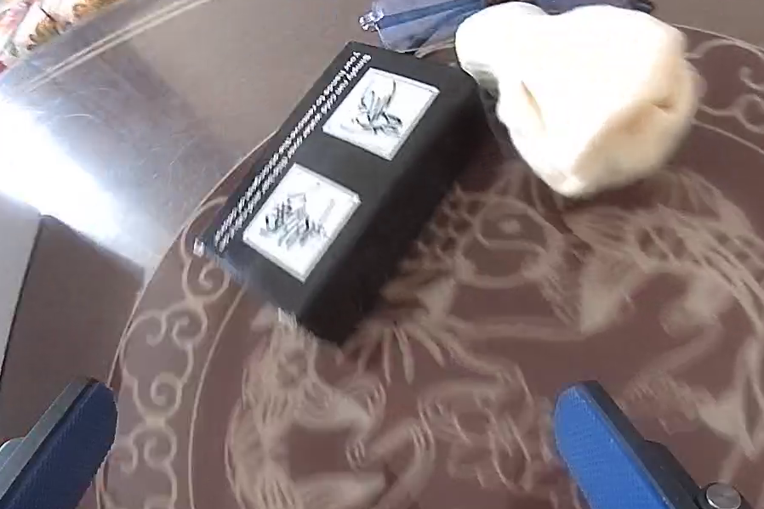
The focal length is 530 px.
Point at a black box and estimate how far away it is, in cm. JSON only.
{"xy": [363, 160], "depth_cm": 16.8}
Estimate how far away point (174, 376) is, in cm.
20.5
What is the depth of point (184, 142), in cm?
27.3
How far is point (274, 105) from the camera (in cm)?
25.4
